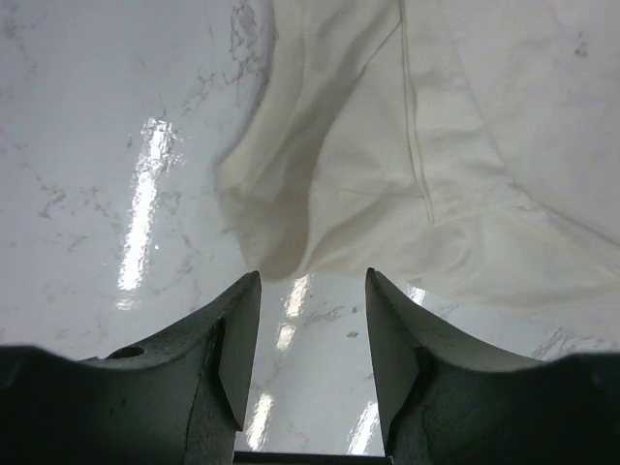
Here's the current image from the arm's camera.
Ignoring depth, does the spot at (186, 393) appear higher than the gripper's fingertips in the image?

No.

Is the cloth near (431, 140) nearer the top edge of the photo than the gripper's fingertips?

Yes.

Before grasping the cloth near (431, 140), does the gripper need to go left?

No.

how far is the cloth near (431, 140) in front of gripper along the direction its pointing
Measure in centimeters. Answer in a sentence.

For the fingertips to be even with the cloth near (431, 140), the arm must advance 17.8 cm.

